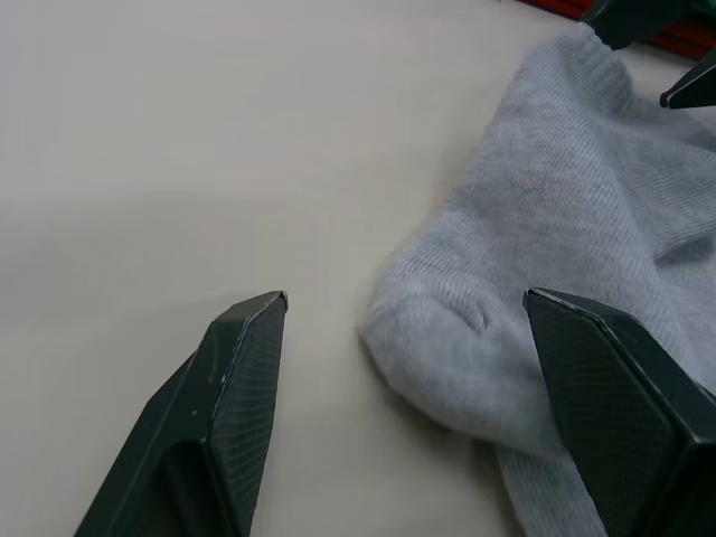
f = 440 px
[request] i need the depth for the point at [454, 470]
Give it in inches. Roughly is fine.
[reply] Approx. 4 in
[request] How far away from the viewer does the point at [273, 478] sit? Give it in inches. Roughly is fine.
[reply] Approx. 3 in
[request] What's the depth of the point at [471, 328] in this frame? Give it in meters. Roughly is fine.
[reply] Approx. 0.10 m
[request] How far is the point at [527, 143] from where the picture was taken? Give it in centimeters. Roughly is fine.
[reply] Approx. 13 cm
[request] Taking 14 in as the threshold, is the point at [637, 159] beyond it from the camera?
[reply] No
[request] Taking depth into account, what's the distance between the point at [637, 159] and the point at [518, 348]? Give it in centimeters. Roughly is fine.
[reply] Approx. 11 cm
